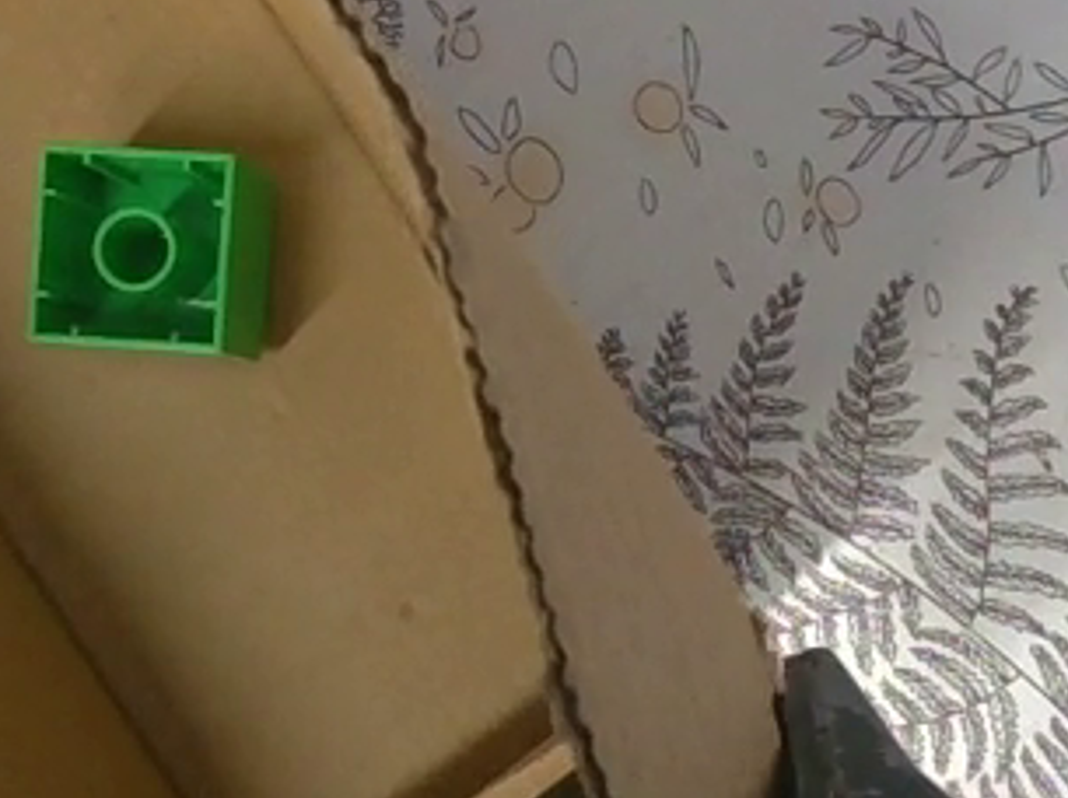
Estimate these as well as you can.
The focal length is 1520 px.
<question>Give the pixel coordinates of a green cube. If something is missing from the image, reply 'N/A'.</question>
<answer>[145, 250]</answer>
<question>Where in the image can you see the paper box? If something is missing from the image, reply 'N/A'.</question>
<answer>[316, 540]</answer>
